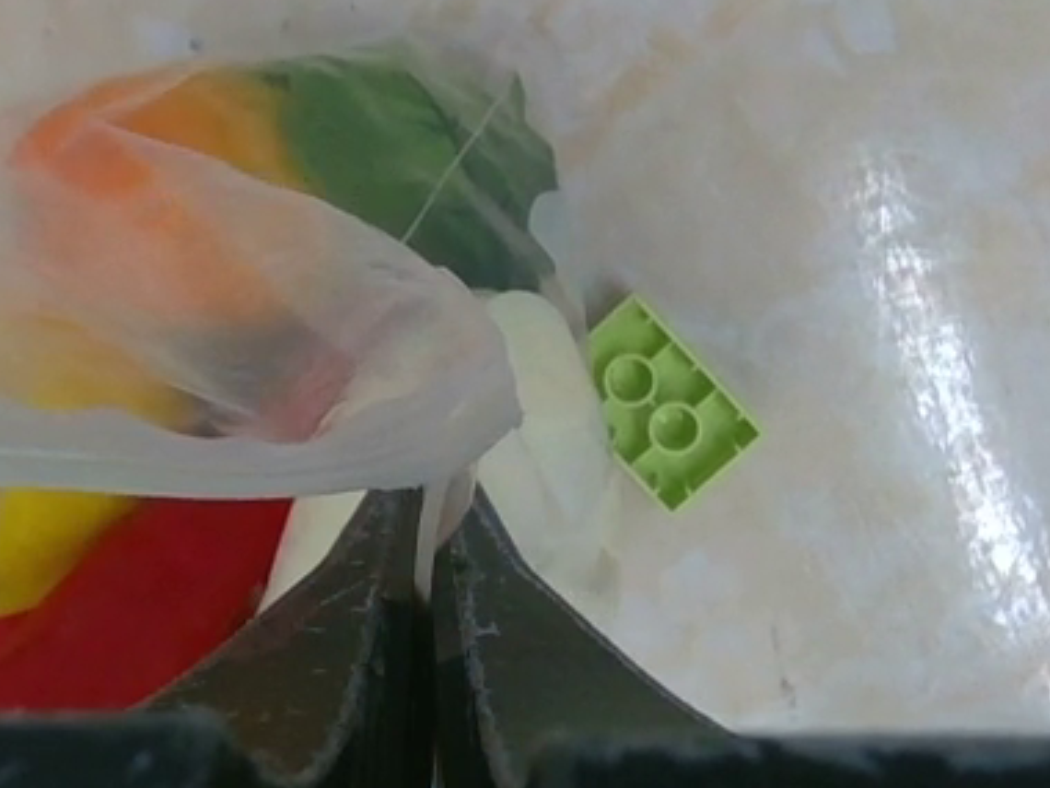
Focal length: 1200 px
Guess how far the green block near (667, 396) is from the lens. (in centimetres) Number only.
30.2
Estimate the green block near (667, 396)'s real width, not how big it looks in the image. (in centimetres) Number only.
3.0
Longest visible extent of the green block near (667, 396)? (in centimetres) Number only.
4.8
